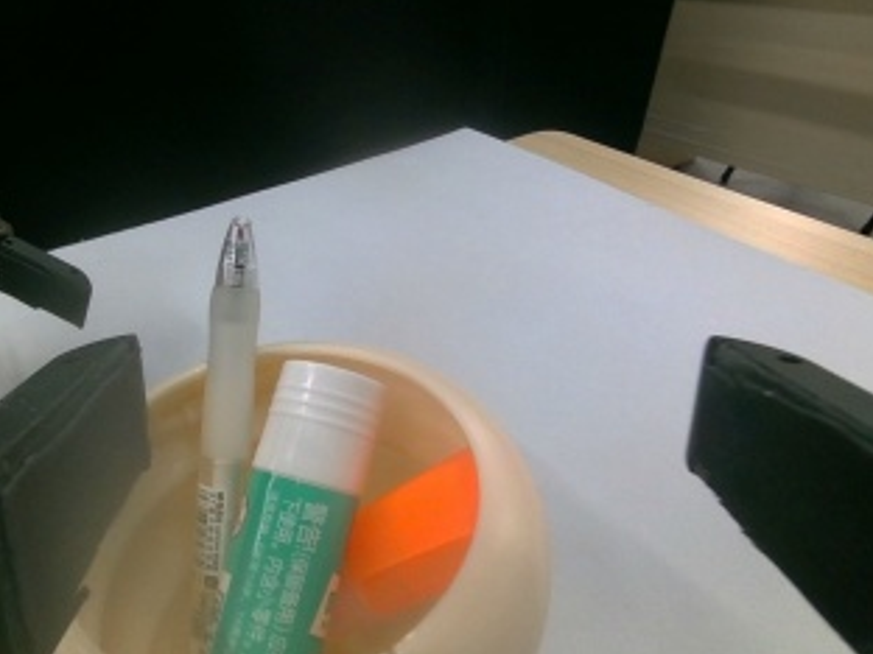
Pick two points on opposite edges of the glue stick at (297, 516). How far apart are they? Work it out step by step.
Physical size ≈ 2.2 cm
Edges: (248, 504), (348, 530)
Apparent size = √((348 - 248)² + (530 - 504)²) = 103 px
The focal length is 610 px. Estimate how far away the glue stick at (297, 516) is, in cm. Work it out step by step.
Depth = focal length × physical size / apparent size = 610 × 2.2 / 103 = 13.0 cm
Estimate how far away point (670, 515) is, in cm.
21.3
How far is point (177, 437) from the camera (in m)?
0.15
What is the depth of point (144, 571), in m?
0.14
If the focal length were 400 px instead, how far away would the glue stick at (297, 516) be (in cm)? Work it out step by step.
Depth = focal length × physical size / apparent size = 400 × 2.2 / 103 = 8.5 cm
